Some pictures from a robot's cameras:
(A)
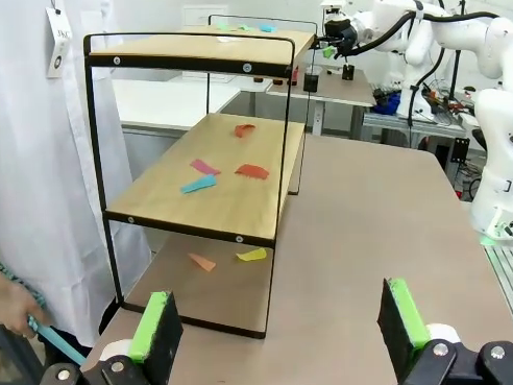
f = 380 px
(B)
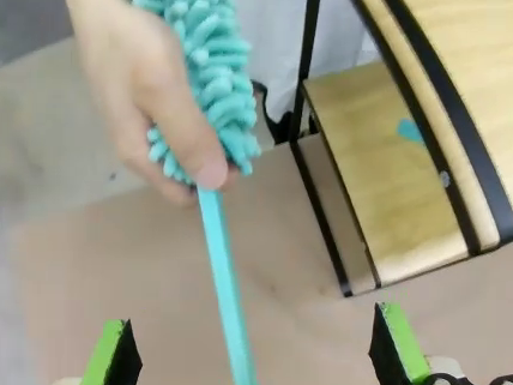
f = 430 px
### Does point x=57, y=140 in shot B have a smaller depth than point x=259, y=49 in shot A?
Nope.

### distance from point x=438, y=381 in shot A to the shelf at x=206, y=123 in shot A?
0.67m.

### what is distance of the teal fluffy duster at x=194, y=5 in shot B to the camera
0.19m.

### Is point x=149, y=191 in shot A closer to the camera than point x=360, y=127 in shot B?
Nope.

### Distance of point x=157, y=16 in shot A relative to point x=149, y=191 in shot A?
2.07m.

